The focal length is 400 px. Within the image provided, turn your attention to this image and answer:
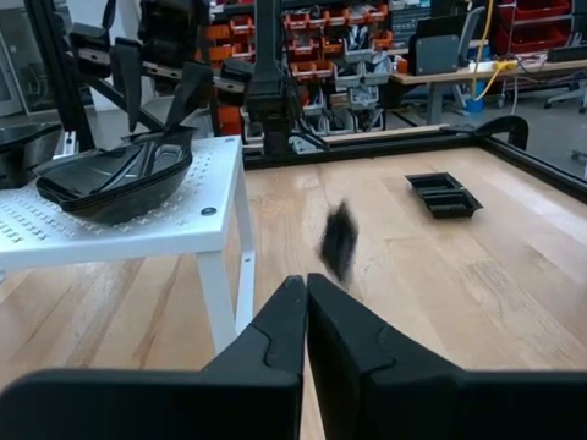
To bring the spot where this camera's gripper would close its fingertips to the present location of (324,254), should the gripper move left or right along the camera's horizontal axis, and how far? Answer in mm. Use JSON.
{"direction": "right", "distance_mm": 31}

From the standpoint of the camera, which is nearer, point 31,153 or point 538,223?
point 31,153

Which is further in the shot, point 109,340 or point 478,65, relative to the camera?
point 478,65

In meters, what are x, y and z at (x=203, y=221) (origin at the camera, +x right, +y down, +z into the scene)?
(-0.051, 0.001, 0.221)

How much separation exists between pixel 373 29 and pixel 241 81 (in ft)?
6.752

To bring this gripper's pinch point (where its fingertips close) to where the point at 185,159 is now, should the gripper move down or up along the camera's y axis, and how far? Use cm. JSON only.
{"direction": "up", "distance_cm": 5.6}

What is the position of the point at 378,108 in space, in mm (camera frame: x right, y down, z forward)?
(499, -666, 2401)

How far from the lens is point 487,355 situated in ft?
0.980

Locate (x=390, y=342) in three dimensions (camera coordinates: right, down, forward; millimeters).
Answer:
(16, 21, 68)

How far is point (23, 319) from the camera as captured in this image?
1.207ft

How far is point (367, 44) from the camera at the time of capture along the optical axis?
2.214m

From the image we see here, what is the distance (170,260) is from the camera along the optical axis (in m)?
0.452

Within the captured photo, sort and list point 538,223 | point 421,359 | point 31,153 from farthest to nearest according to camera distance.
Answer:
point 538,223 → point 31,153 → point 421,359

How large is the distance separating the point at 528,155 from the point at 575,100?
4.561 meters

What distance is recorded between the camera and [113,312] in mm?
370

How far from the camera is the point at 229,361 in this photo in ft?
0.197

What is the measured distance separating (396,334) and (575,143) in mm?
3824

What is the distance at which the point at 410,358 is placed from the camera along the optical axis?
62 millimetres

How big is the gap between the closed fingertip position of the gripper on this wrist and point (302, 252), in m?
0.341

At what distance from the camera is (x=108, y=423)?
33 millimetres

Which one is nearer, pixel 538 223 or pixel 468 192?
pixel 538 223

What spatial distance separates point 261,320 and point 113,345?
12.07 inches

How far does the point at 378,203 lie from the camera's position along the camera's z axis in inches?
21.90

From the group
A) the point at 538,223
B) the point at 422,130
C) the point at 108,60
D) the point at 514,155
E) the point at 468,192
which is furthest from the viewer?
the point at 422,130

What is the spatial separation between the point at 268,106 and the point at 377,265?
1.285 feet

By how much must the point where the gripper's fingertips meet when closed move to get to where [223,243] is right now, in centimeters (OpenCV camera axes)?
(-4.1, -0.6, 10.7)

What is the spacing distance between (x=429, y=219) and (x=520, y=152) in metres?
0.276
